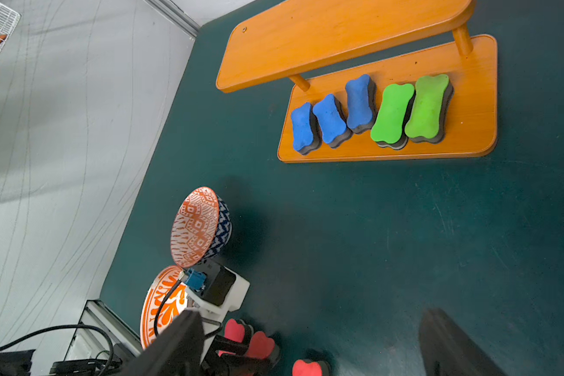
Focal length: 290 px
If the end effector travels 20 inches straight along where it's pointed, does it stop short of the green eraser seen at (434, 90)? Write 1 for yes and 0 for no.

0

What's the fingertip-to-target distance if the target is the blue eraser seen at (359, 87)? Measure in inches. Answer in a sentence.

The distance separating the blue eraser seen at (359, 87) from the fingertips is 13.0 inches.

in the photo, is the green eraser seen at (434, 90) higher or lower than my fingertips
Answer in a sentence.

The green eraser seen at (434, 90) is higher in the photo.

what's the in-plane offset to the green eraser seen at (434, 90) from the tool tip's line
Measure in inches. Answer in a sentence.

The gripper is lined up with the green eraser seen at (434, 90) once it moves 5.6 inches to the right and 0.5 inches up.

